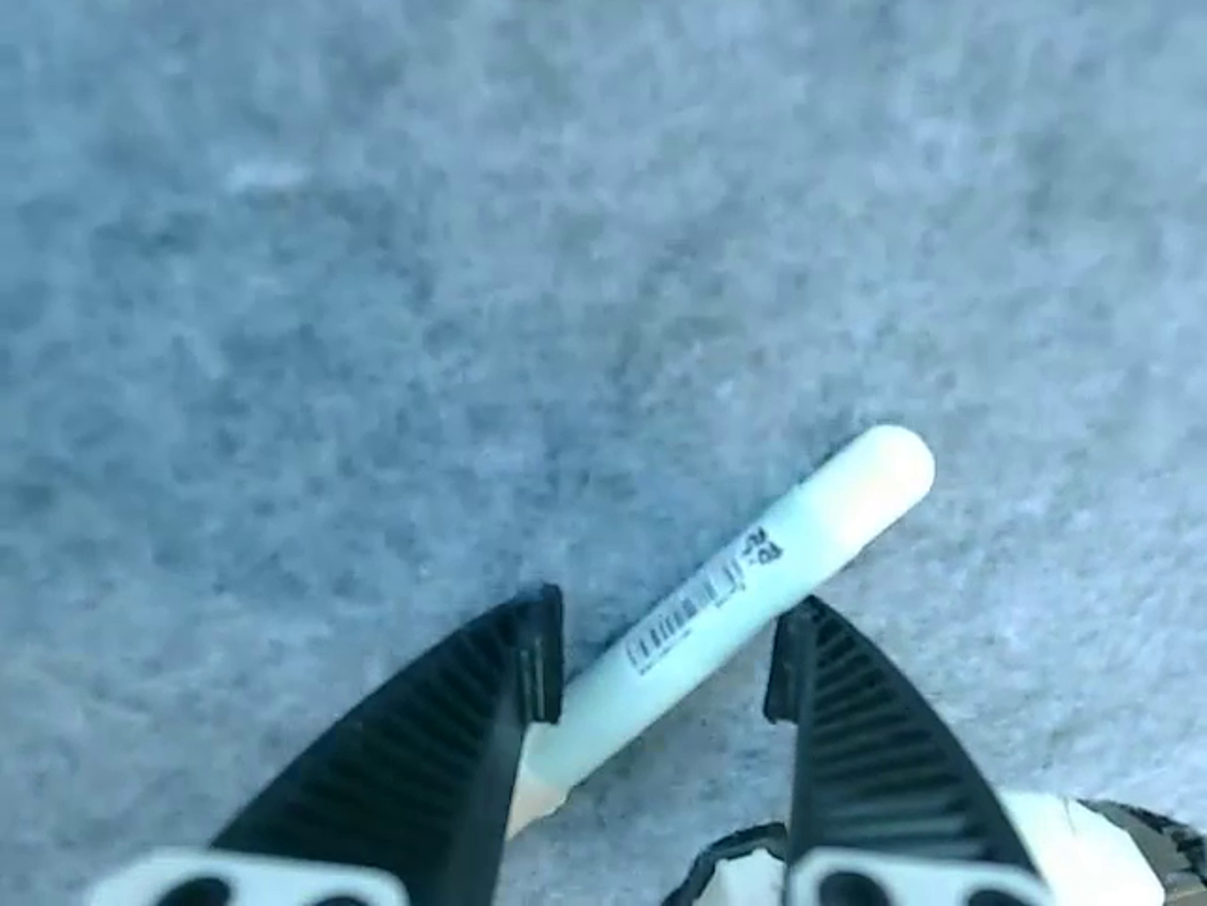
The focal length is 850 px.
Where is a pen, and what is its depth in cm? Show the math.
Pixel: (783, 555)
Endpoints: (675, 591), (730, 656)
Size in the image = √((730 - 675)² + (656 - 591)²) = 85 px
Real size ≈ 1.4 cm
Depth = focal length × real size / size in the image = 850 × 1.4 / 85 = 14.0 cm
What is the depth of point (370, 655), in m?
0.136
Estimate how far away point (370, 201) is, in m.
0.097
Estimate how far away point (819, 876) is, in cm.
7.6
